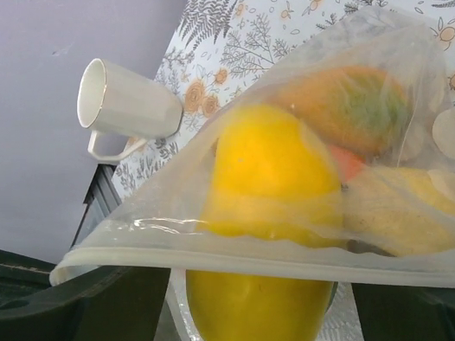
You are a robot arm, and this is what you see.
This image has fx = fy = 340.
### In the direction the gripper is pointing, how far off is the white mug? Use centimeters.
25.8 centimetres.

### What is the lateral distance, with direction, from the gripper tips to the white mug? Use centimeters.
Left: 16.5 centimetres.

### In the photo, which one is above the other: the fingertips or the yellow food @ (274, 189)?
The yellow food @ (274, 189).

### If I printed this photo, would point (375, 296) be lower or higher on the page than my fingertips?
Lower.

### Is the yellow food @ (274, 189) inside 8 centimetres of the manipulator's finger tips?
Yep.

